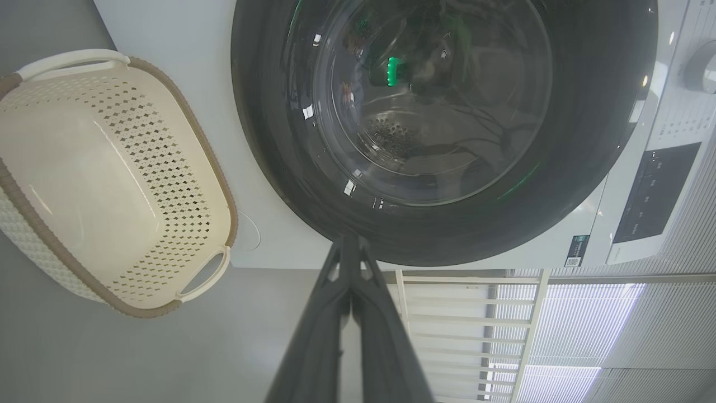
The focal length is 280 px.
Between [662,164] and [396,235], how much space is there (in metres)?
0.35

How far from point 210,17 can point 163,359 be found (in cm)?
52.8

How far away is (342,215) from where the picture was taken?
403 mm

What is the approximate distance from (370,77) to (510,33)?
0.541ft

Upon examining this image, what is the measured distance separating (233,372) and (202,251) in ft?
1.15

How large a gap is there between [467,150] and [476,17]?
6.04 inches

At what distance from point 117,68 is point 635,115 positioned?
558mm

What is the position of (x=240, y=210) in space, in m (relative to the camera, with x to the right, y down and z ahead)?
(-0.215, 0.025, 0.496)

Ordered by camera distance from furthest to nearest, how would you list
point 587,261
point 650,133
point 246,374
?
point 246,374
point 587,261
point 650,133

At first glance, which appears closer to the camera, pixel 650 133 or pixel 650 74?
pixel 650 74

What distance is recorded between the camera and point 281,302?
80.0cm

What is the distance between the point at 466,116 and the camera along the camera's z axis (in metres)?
0.34

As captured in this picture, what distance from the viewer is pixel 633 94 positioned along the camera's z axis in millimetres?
249

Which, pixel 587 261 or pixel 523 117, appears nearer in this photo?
pixel 523 117

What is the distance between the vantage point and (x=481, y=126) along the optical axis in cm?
34.1

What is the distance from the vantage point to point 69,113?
0.34 meters

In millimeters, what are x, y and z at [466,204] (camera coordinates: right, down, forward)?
(151, 12, 377)

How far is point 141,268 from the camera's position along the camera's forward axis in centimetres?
39.6

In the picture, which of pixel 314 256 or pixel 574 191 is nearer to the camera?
pixel 574 191

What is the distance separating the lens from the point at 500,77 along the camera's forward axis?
1.016ft

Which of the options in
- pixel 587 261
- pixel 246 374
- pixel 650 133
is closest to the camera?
pixel 650 133

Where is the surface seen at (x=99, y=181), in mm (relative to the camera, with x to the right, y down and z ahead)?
(-373, -22, 379)

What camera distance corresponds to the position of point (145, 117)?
38.0 centimetres
